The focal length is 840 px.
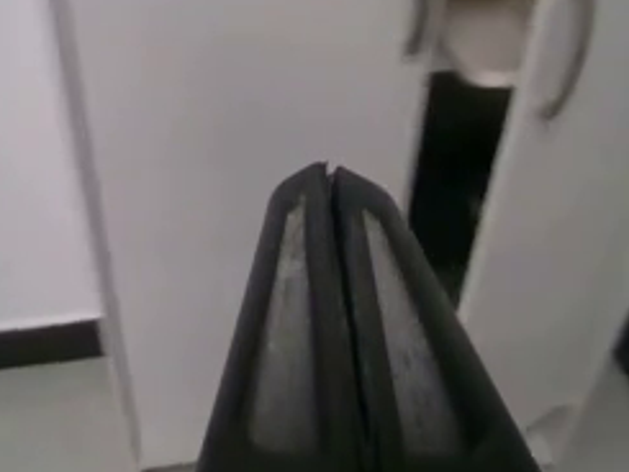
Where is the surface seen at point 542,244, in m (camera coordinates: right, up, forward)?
(0.206, -0.008, 0.778)

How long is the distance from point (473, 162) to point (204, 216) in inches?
15.48

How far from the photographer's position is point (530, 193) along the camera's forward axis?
2.337 feet

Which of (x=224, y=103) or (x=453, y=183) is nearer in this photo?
(x=224, y=103)

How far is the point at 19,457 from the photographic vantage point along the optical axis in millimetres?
1132

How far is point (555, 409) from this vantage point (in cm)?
109.5

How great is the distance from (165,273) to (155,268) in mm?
12

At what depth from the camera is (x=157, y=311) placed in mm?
782

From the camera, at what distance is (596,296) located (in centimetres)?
90.9

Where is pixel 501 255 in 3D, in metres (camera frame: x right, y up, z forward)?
(0.164, -0.017, 0.756)

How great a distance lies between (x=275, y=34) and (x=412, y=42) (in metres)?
0.105

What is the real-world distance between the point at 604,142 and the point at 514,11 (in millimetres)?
156

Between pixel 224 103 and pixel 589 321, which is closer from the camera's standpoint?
pixel 224 103

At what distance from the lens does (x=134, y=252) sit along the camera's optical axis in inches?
28.48

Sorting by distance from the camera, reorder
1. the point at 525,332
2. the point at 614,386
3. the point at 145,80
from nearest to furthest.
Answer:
the point at 145,80, the point at 525,332, the point at 614,386

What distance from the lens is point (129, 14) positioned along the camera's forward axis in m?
0.570

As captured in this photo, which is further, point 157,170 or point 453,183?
point 453,183

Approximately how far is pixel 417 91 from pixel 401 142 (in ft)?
0.160

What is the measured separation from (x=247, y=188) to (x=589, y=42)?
0.286 m

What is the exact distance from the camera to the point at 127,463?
1.139 meters

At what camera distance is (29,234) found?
1.081 metres

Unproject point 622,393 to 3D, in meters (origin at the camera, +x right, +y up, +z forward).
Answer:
(0.457, -0.235, 1.284)

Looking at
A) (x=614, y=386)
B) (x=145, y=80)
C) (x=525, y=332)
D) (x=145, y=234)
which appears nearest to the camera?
(x=145, y=80)
